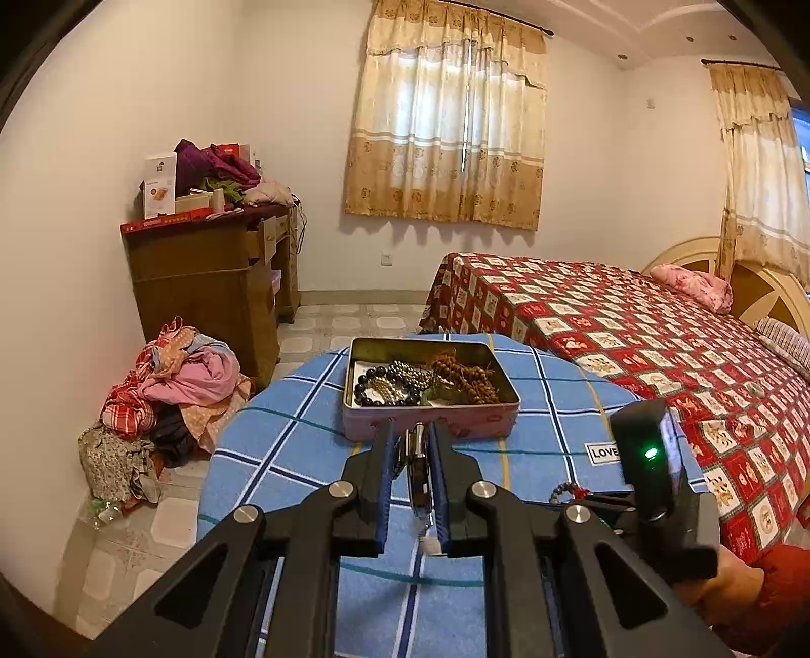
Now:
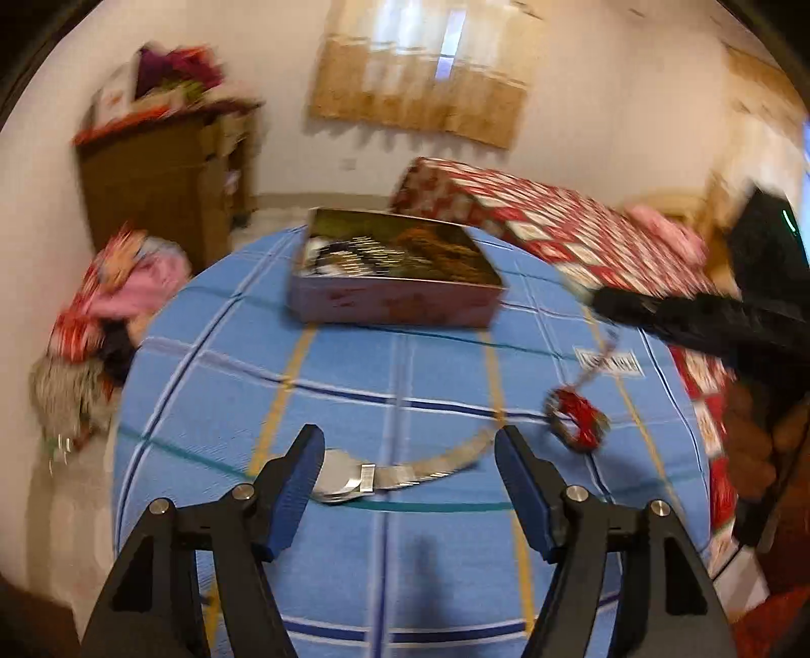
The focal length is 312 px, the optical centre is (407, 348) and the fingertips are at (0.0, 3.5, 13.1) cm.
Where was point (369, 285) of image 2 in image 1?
[402, 414]
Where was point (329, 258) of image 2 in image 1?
[370, 384]
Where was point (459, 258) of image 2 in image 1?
[479, 379]
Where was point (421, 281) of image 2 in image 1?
[444, 407]
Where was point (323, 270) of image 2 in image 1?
[366, 394]
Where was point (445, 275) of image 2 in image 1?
[466, 395]
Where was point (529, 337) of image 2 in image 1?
[542, 440]
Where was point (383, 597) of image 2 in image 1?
[407, 640]
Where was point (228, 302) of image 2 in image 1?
[289, 423]
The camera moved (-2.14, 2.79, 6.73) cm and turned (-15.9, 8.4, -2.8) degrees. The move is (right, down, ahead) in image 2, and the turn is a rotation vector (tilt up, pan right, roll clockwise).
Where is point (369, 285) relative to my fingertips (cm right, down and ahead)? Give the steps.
Match in image 1: (402, 414)
Lens distortion: small
Without the rotation = (402, 414) rotated by (15.9, -8.4, 2.8) degrees = (355, 325)
Shift in y = 325 - 285 = 40 px
Pixels from centre = 325 - 348 = -23 px
Depth = (focal length * move down - pixels from centre * move ahead) / shift = (312 * 2.79 - (-23) * 6.73) / 40 = (870.48 - (-154.79)) / 40 = 1025.27 / 40 = 25.6 cm
Right of the camera = (x - centre x) * depth / focal length = (369 - 407) * 25.6 / 312 = -3.1 cm
Down from the camera = (y - centre y) * depth / focal length = (285 - 348) * 25.6 / 312 = -5.2 cm
From the fingertips = (right, down, depth) - fingertips = (-3.1, -5.2, 25.6) - (0.0, 3.5, 13.1) = (-3.1, -8.7, 12.5) cm
Is that point where the fingertips would close? no
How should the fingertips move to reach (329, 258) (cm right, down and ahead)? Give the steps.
Match in image 1: (370, 384)
Lens distortion: too large to triangulate
Depth by eye: about 31.4 cm
Right of the camera: about -8.3 cm
Down from the camera: about -9.5 cm
From the fingertips = (right, down, depth) - fingertips = (-8.3, -9.5, 31.4) - (0.0, 3.5, 13.1) = (-8.3, -13.0, 18.3) cm
Is that point where the fingertips would close? no
